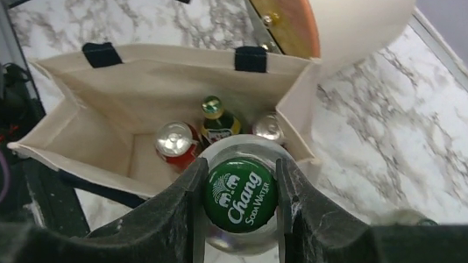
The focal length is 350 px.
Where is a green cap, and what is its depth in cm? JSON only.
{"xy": [234, 176], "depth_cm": 11.9}
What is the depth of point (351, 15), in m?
0.451
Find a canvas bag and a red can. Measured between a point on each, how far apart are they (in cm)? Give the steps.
Canvas bag: at (123, 91), depth ≈ 46.9 cm
Red can: at (177, 144), depth ≈ 49.2 cm
Difference across the image ≈ 10.1 cm
Depth difference = 49.2 - 46.9 = 2.3 cm
Distance = √(difference across the image² + depth difference²) = √(10.1² + 2.3²) = 10.4 cm
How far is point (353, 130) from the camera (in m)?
0.617
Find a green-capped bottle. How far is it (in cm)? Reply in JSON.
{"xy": [220, 124], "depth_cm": 47.2}
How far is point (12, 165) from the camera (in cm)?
60.6
